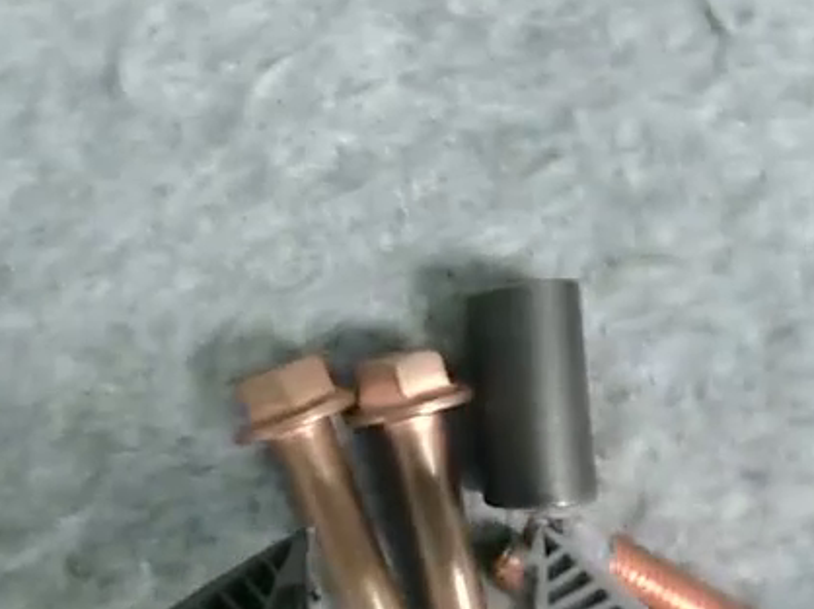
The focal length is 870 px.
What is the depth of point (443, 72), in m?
0.141
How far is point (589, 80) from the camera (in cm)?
14.1
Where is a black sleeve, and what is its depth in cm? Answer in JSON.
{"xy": [526, 395], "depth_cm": 12.9}
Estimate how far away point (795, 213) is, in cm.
14.1
